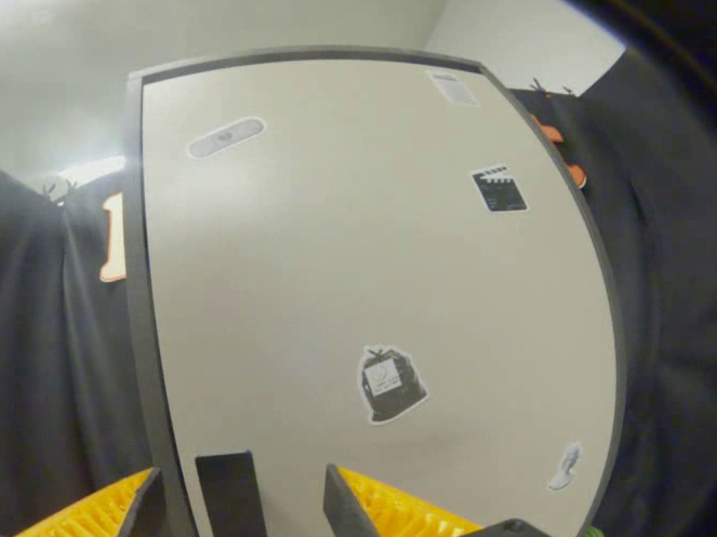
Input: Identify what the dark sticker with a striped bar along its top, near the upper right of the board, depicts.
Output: It depicts a film clapperboard.
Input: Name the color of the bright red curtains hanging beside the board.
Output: The curtains beside the board aren't red; they are black or very dark.
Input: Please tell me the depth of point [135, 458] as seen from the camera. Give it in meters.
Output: 0.583 m.
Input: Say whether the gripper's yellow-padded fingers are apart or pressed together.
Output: The gripper's fingers are apart.
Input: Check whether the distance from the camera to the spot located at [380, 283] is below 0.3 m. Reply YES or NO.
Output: YES.
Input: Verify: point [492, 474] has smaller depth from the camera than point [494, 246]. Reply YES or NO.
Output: YES.
